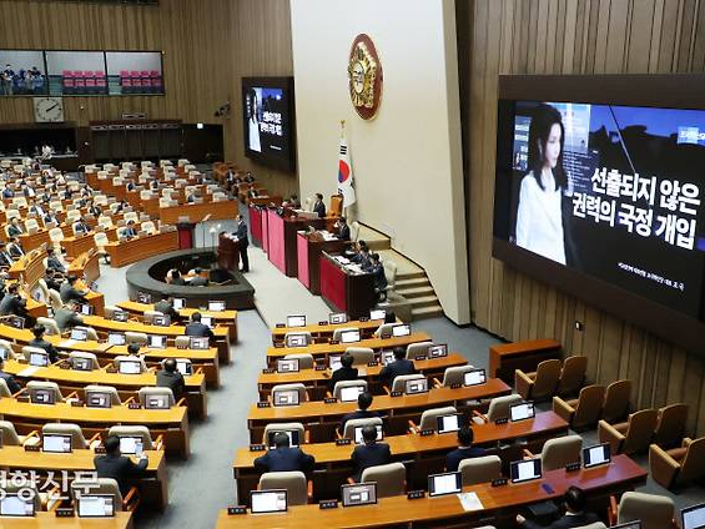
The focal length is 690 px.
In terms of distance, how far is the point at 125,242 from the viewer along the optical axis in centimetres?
1714

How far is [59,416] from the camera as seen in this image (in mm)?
7738

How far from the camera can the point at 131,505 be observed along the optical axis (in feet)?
21.5

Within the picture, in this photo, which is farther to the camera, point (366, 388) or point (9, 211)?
point (9, 211)

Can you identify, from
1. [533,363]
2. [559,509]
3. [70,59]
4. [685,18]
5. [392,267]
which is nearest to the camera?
[559,509]

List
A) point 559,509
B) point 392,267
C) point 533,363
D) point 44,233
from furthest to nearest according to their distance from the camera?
point 44,233 → point 392,267 → point 533,363 → point 559,509

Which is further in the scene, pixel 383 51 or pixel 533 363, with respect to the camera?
pixel 383 51

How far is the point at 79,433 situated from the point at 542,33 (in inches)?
322

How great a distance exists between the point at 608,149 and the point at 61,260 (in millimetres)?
12629

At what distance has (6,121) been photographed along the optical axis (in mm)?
27989

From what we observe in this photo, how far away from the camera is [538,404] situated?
9.44 m

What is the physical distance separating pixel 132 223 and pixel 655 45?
14.4m

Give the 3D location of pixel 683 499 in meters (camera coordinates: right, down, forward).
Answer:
(3.37, 2.40, 7.03)

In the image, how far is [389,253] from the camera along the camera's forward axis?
15181 millimetres

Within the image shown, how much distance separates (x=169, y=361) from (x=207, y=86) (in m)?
23.6

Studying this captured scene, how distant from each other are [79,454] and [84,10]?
2598 centimetres

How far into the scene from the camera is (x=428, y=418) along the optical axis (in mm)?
7189

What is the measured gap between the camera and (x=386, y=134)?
14877 mm

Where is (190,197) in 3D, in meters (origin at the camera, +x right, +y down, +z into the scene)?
(-5.21, -2.15, 22.31)

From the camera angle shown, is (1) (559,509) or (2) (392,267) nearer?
(1) (559,509)

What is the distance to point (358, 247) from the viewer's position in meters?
13.7

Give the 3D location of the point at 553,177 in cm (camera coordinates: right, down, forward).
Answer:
(284, -123, 977)

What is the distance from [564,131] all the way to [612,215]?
4.94ft
